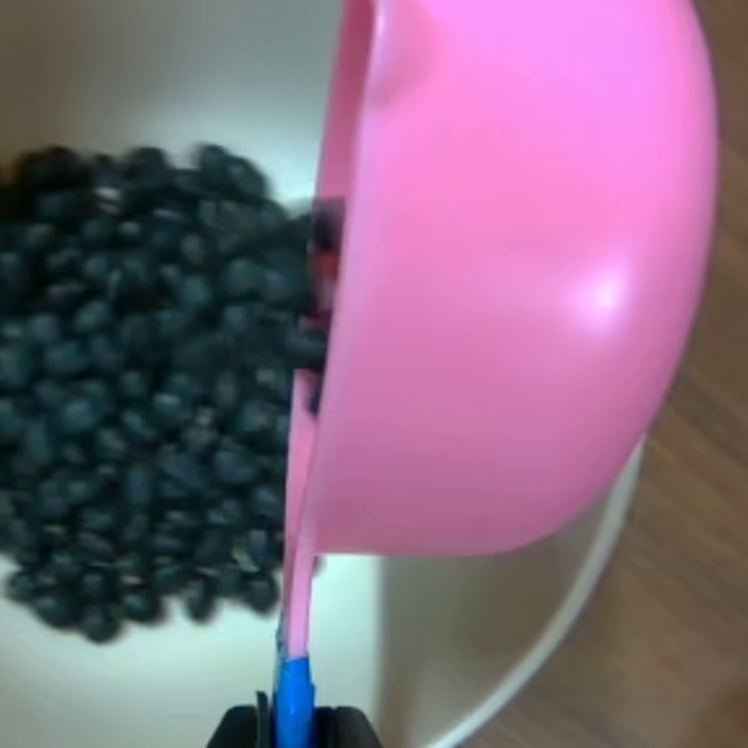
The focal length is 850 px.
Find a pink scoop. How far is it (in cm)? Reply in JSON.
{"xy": [523, 102], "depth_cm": 7.8}
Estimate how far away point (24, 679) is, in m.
0.164
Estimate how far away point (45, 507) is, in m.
0.183
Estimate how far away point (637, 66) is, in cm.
7.9
